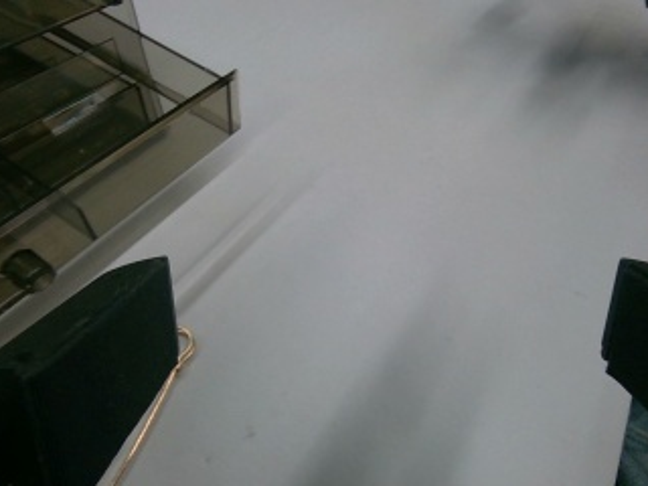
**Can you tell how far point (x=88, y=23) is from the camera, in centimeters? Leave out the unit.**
18.9

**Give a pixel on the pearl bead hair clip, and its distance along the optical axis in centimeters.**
not in this picture

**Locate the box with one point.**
(x=31, y=122)

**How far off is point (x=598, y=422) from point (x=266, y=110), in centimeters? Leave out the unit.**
23.3

